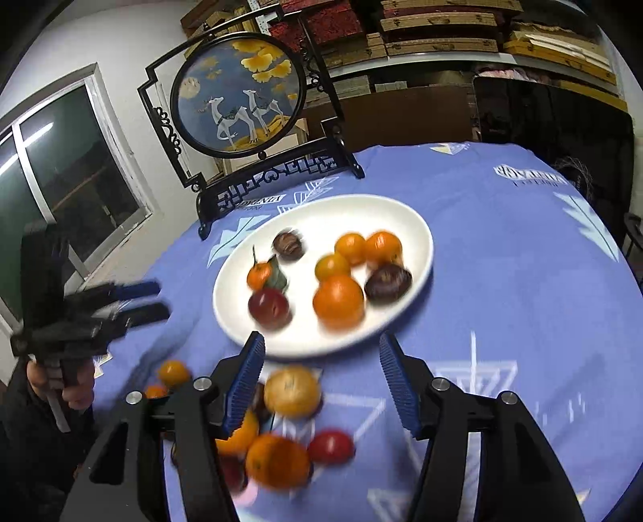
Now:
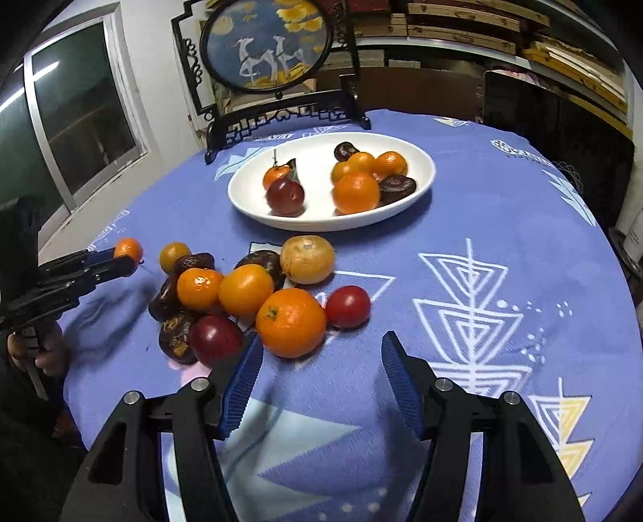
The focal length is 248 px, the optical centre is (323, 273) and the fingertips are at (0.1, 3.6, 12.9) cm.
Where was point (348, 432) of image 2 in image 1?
out of view
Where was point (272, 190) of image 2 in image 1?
[253, 305]
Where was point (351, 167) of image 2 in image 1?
[336, 261]
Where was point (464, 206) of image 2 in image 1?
[471, 283]
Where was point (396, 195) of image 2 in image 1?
[387, 297]
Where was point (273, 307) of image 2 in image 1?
[257, 462]
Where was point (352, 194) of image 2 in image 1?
[334, 309]
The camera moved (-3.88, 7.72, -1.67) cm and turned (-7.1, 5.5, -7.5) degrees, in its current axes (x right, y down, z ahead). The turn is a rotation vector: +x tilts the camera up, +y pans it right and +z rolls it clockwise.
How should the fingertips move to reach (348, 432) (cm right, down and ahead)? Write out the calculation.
In image 1: out of view, so can't triangulate
Depth by eye ~ 11.7 cm
Right of the camera ~ 1.4 cm
Down from the camera ~ 8.8 cm
From the fingertips = (right, down, depth) - fingertips = (1.4, 8.8, 11.7) - (0.1, 3.6, 12.9) = (1.3, 5.2, -1.2) cm
Between the fingers? no
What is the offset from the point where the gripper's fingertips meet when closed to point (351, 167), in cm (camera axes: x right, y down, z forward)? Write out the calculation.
In image 1: (336, 261)
Lens distortion: too large to triangulate
Depth by eye ~ 26.0 cm
Right of the camera ~ 3.1 cm
Down from the camera ~ -12.0 cm
From the fingertips = (right, down, depth) - fingertips = (3.1, -12.0, 26.0) - (0.1, 3.6, 12.9) = (3.0, -15.6, 13.1) cm
Between the fingers? no
